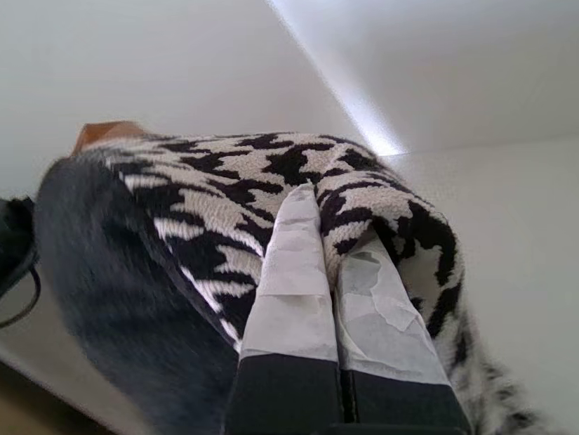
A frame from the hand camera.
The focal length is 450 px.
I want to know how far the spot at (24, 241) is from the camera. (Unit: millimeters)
394 millimetres.

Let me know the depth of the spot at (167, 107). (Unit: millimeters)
606 millimetres.

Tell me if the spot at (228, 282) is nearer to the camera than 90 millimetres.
No.

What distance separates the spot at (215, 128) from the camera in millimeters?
643 millimetres.

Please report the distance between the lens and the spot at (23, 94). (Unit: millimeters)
519 millimetres.

